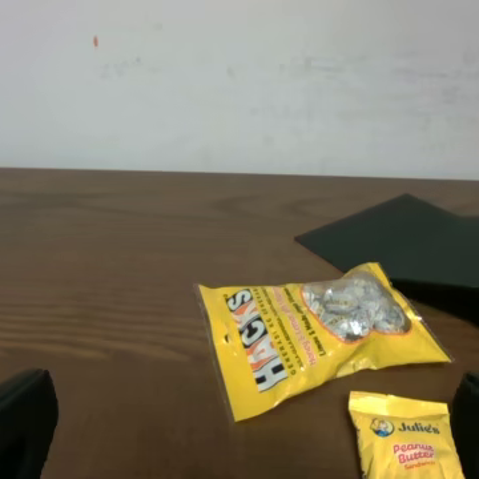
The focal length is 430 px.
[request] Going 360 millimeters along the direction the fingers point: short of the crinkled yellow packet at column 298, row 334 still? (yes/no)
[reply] No.
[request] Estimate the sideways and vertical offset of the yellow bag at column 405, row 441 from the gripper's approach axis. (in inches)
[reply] 3.4 inches right / 5.4 inches down.
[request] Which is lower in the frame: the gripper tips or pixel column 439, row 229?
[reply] The gripper tips.
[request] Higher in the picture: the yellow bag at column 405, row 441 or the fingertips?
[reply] The fingertips.
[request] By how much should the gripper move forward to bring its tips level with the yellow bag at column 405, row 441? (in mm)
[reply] Approx. 97 millimeters.
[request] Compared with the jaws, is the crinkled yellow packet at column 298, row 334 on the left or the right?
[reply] Right.
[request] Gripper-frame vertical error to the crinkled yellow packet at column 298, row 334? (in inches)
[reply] 4.7 inches down.
